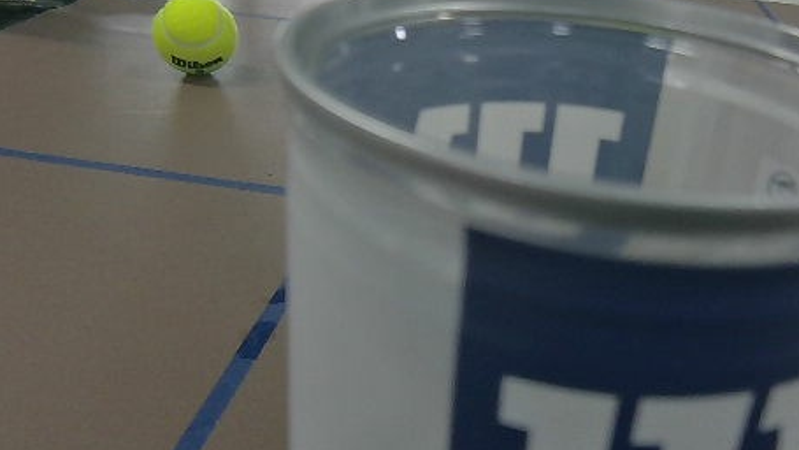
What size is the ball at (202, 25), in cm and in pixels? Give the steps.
Real size ≈ 6.6 cm
Endpoints: (167, 61), (223, 6)
Apparent size = √((223 - 167)² + (61 - 6)²) = 78 px
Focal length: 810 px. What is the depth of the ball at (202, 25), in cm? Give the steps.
Distance = focal length × real size / apparent size = 810 × 6.6 / 78 = 68.5 cm
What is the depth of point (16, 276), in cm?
41.4
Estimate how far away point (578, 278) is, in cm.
12.3
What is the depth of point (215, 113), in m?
0.629
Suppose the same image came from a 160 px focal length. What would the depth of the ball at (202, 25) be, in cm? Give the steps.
Distance = focal length × real size / apparent size = 160 × 6.6 / 78 = 13.5 cm
